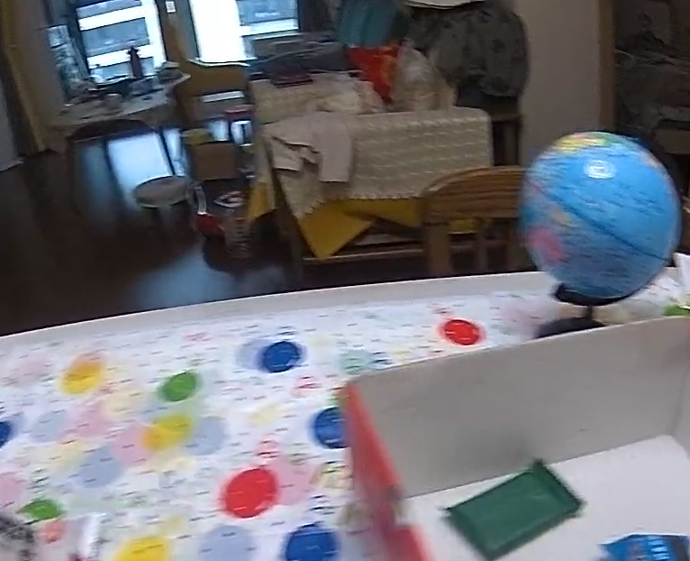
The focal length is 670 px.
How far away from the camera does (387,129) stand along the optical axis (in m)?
2.030

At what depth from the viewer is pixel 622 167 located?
49.1cm

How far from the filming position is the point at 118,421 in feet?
1.800

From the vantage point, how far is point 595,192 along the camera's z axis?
49.0cm

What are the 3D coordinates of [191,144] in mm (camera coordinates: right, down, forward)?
(-834, -783, 3694)

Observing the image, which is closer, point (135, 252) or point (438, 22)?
point (438, 22)

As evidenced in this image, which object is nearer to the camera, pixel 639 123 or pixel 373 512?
pixel 373 512

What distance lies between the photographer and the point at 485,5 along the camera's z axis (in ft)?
6.712

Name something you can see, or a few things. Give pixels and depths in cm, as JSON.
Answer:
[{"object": "blue globe", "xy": [597, 224], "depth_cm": 48.9}, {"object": "green packet", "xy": [516, 512], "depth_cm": 42.0}]

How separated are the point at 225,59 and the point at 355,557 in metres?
4.790

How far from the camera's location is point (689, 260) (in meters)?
0.756

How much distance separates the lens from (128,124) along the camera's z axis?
3.637m

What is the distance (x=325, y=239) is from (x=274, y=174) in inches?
10.56

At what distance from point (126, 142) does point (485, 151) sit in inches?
115.80

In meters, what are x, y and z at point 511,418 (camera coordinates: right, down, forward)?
(0.116, 0.089, 0.446)

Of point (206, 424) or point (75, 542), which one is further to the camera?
point (206, 424)

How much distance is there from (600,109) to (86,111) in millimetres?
2604

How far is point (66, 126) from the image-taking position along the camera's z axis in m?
3.342
